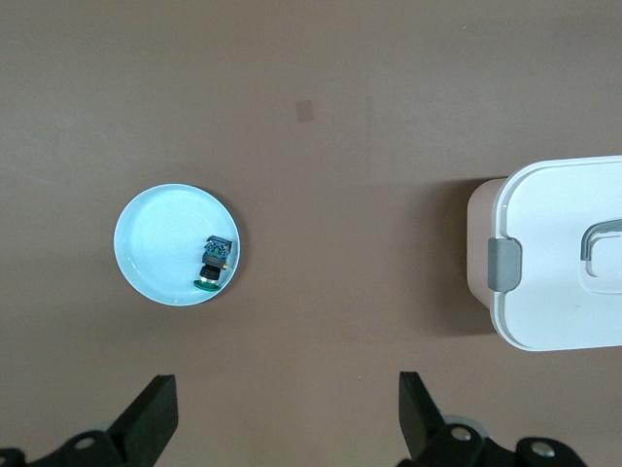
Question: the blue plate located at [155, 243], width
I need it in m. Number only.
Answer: 0.187

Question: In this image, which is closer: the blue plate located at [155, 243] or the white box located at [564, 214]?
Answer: white box

